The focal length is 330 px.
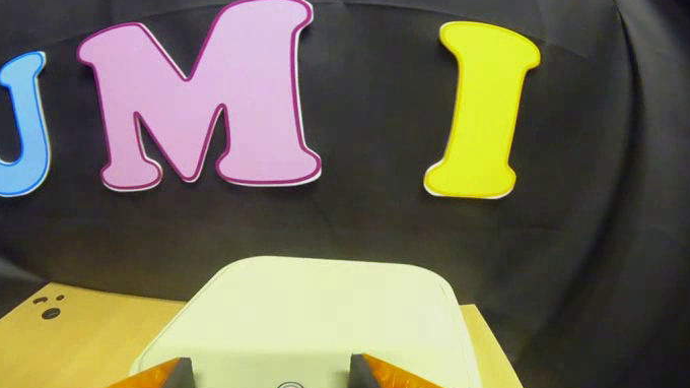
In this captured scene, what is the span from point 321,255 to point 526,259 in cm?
39.5

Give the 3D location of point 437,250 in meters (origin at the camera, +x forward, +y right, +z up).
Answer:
(0.524, 0.159, -0.102)

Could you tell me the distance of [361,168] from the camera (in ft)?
1.478

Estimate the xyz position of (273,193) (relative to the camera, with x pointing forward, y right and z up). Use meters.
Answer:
(0.459, -0.102, 0.001)

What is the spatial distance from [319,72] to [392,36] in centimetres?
11.2

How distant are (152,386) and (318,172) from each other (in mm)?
378

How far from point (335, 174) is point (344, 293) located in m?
0.241

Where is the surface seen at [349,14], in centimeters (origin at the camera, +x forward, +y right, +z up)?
(35.4, 2.0, 25.7)

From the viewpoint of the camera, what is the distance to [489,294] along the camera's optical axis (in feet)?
1.925

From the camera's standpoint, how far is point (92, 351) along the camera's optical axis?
0.399 meters

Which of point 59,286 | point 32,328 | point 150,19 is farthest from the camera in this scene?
point 59,286

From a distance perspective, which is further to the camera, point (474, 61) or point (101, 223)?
point (101, 223)

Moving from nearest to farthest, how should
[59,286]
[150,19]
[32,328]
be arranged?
[150,19] < [32,328] < [59,286]

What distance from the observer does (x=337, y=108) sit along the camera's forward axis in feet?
1.341

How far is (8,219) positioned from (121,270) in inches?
12.62

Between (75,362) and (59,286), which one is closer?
(75,362)

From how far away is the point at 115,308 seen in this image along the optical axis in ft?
1.784

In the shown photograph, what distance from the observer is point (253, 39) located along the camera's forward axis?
35.7 cm

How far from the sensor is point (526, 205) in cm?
48.7

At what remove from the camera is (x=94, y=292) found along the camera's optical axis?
0.585 m

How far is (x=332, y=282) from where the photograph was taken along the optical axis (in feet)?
0.850

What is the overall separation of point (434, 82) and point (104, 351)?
748mm

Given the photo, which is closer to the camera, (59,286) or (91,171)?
(91,171)
